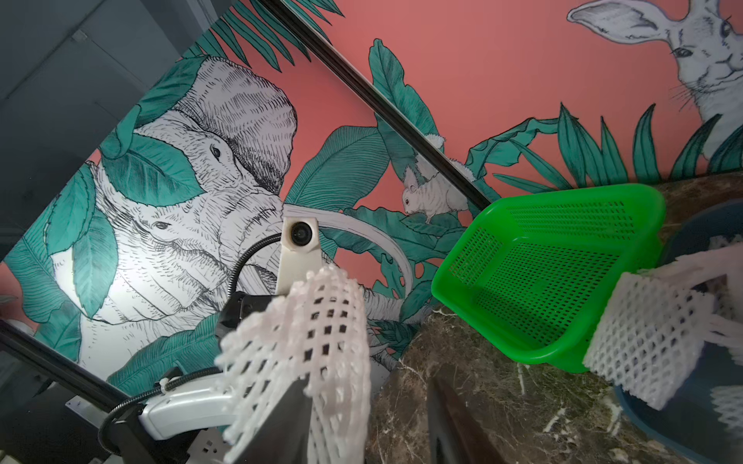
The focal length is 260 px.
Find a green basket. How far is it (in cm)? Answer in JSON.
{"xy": [532, 268], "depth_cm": 51.8}
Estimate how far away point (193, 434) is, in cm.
33.7
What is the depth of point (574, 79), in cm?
41.1
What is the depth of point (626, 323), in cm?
24.5
